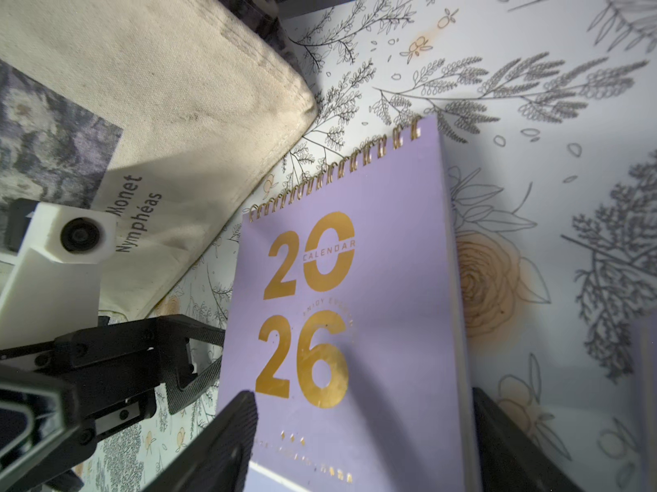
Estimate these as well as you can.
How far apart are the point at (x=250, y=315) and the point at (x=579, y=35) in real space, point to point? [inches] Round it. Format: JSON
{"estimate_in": 8}

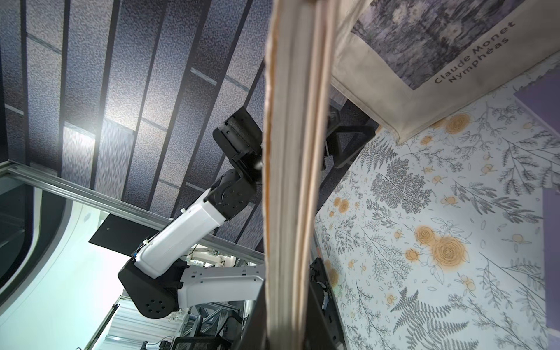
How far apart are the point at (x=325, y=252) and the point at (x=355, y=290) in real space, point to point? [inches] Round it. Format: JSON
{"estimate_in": 6}

